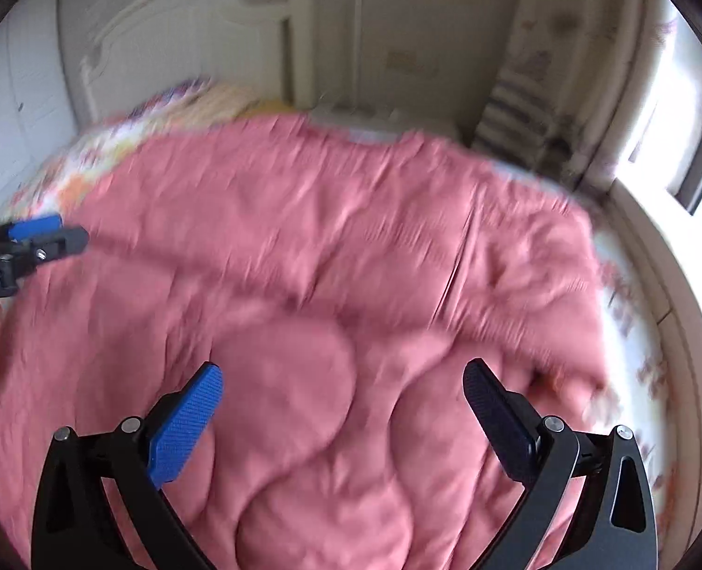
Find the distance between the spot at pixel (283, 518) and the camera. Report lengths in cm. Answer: 9.3 centimeters
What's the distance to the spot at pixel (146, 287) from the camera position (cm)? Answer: 16.5 centimeters
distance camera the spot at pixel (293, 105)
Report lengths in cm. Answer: 90.0 centimeters
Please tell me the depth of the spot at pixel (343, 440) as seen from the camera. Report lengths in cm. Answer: 12.0 centimeters
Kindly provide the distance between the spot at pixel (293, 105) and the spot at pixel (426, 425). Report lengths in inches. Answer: 43.0 inches
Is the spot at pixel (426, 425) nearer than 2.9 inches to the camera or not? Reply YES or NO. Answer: NO
